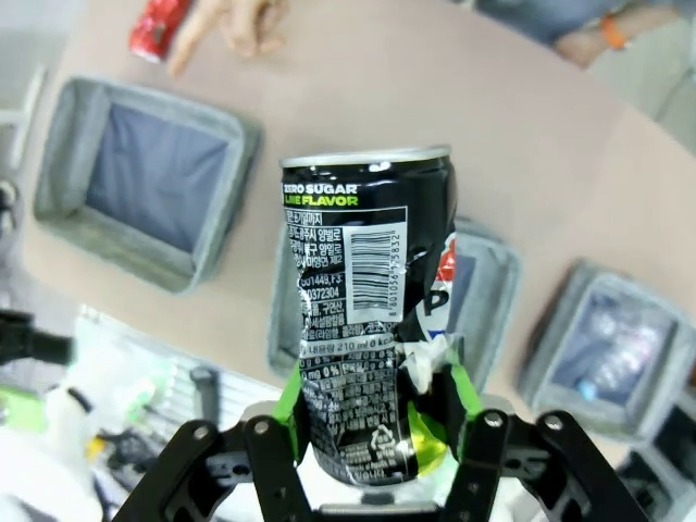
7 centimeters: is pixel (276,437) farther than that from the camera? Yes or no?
yes
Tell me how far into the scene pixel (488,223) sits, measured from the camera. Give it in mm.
The depth is 499 millimeters.
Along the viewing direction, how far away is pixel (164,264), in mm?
Somewhere near 499 millimeters.
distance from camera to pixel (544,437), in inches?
3.5 inches.
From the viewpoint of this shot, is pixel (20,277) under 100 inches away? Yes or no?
yes
